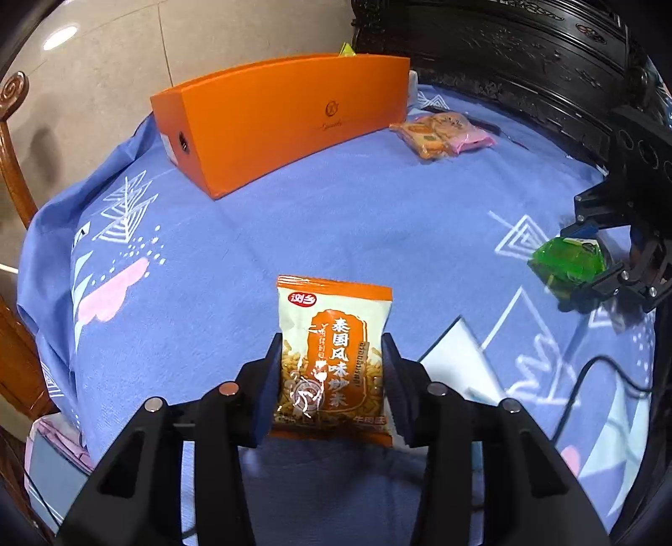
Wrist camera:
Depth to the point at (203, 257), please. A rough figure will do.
18 centimetres
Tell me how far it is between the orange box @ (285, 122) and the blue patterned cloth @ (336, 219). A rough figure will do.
12 centimetres
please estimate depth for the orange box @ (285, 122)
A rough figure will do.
23 centimetres
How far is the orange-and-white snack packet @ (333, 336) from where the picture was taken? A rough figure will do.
12 centimetres
